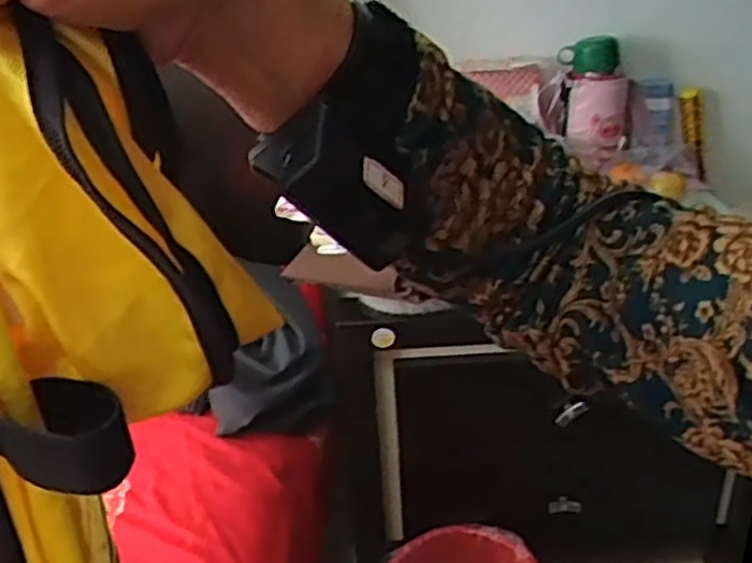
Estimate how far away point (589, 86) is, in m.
1.07
